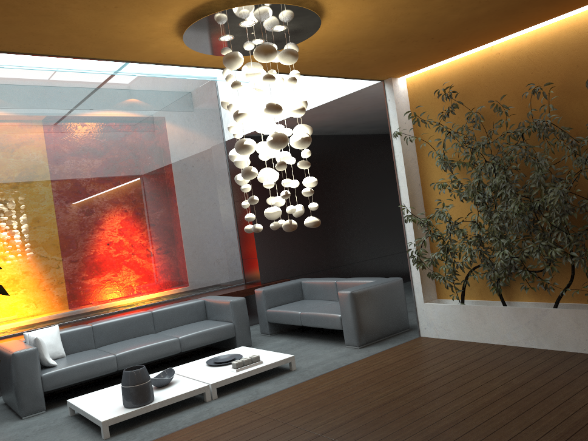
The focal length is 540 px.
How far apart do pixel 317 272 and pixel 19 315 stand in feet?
15.3

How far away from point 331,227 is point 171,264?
298cm

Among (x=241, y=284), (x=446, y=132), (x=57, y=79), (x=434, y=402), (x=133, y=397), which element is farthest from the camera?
(x=241, y=284)

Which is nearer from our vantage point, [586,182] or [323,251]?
[586,182]

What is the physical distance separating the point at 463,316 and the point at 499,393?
1665 millimetres

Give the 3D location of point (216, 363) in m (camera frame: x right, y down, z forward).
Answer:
(-0.82, 1.52, 5.71)

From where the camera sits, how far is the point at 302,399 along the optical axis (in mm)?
4622

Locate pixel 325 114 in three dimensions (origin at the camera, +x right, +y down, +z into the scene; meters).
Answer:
(0.46, -1.54, 7.83)

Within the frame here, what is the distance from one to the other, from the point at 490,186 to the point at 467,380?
1.87 m

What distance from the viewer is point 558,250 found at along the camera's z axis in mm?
4688

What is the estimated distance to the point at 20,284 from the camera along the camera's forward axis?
6.91 m

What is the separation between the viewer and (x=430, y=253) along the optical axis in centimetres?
627

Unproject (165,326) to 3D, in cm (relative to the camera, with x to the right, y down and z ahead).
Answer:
(-165, 136, 691)

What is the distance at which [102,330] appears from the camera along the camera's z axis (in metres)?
6.42

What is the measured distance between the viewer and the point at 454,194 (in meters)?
5.54

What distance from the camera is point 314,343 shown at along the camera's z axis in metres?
6.66

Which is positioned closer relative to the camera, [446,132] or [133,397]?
[133,397]

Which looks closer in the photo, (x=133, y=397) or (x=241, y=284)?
(x=133, y=397)

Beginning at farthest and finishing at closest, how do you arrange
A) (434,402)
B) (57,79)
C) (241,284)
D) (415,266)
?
1. (241,284)
2. (57,79)
3. (415,266)
4. (434,402)

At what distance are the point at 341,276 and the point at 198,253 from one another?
8.86ft

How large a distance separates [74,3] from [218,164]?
5701 millimetres

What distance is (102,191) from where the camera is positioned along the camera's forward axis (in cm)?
766

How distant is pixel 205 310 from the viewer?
23.9ft
